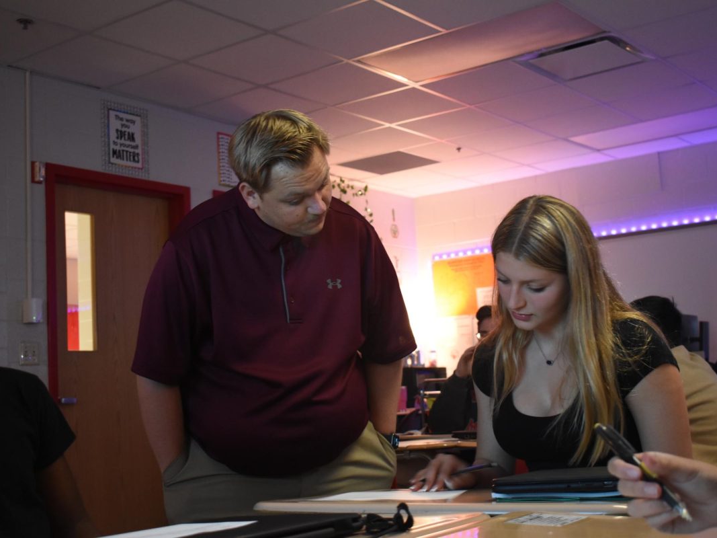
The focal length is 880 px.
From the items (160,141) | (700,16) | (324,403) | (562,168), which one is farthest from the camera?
(562,168)

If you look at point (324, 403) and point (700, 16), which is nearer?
point (324, 403)

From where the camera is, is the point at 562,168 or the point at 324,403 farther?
the point at 562,168

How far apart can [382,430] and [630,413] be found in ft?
2.01

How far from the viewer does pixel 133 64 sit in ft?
16.5

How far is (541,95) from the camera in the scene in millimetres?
6026

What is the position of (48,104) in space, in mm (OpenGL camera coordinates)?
(-1809, 958, -5143)

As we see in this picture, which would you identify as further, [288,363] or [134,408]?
[134,408]

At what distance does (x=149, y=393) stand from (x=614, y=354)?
105 centimetres

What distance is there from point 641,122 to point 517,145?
0.99m

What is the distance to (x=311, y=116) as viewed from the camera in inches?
242

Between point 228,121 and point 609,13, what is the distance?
2768mm

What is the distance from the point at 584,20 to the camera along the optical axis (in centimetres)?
486

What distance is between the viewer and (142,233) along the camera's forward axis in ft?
18.9

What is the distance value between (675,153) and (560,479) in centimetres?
682

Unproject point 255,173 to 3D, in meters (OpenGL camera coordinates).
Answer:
(-0.23, 0.22, -1.99)

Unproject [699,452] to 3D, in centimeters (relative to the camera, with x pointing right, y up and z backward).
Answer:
(102, -55, -265)

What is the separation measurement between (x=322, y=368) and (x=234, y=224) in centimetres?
40

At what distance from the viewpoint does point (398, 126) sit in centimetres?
654

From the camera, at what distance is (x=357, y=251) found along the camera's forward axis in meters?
2.20

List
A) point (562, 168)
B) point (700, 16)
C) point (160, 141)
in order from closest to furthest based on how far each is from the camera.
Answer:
point (700, 16), point (160, 141), point (562, 168)

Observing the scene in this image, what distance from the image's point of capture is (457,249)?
349 inches

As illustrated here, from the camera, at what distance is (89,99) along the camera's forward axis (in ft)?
17.6
